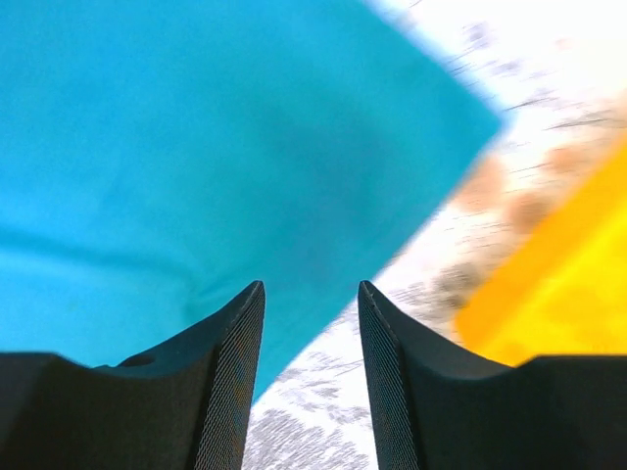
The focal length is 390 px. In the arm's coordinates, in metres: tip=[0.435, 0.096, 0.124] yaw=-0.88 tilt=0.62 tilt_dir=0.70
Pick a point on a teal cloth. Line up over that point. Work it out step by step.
Teal cloth: pixel (197, 149)
Going straight down, the gripper lands at: (313, 226)
Error right in the image: about -0.074 m
Error up in the image: about 0.050 m
Image right, in the arm's axes = (cos(yaw), sin(yaw)) = (cos(-0.88), sin(-0.88)) = (0.637, -0.771)
Image up, in the arm's axes = (-sin(yaw), cos(yaw)) = (0.771, 0.637)
Move = error right * image right + error up * image up = -0.074 * (0.637, -0.771) + 0.050 * (0.771, 0.637) = (-0.009, 0.089) m
Goal = tip + move = (0.435, 0.096) + (-0.009, 0.089) = (0.426, 0.185) m
Distance to move = sqrt((-0.009)^2 + 0.089^2) = 0.089 m
Lined up to begin with (within 0.02 m)? 0.089 >= 0.02, so no
